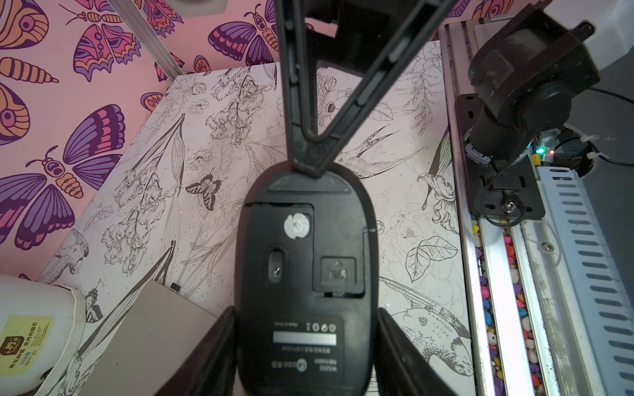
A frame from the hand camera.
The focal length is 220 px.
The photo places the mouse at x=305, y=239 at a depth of 3 in.
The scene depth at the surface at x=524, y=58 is 8 in.
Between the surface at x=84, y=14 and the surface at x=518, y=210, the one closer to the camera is the surface at x=518, y=210.
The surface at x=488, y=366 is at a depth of 8 in.
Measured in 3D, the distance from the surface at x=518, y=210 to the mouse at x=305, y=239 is 12 in.
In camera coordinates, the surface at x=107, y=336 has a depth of 13 in.
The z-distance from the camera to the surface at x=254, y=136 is 18 in.
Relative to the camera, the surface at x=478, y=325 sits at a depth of 9 in.
